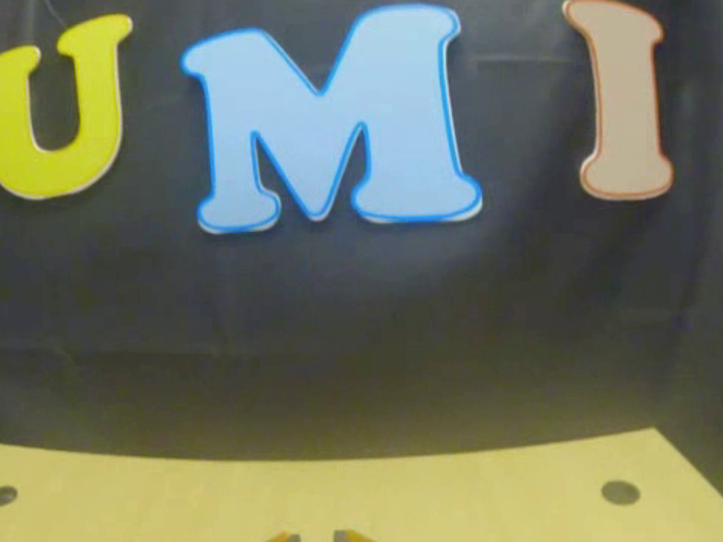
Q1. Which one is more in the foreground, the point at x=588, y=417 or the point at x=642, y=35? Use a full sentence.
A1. Measured from the camera, the closer of the point at x=588, y=417 and the point at x=642, y=35 is the point at x=642, y=35.

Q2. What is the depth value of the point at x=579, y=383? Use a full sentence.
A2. The point at x=579, y=383 sits 60.5 cm from the camera.

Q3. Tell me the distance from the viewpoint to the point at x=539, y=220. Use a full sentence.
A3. Along the camera's viewing axis, the point at x=539, y=220 is 55.4 cm out.

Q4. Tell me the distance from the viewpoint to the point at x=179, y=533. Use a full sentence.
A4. The picture puts the point at x=179, y=533 at a depth of 43.8 cm.

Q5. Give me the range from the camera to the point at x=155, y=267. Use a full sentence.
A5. Judging by eye, the point at x=155, y=267 is 57.3 cm from the camera.

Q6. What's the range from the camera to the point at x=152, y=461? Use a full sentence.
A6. From the lens, the point at x=152, y=461 is about 59.4 cm away.

